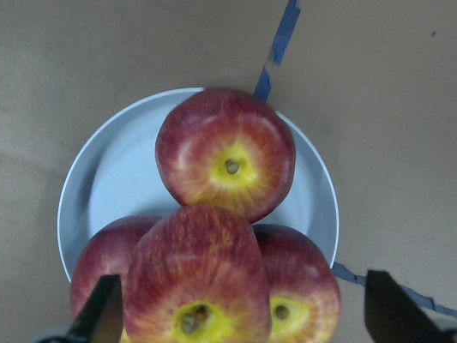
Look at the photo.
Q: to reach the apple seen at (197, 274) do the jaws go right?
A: no
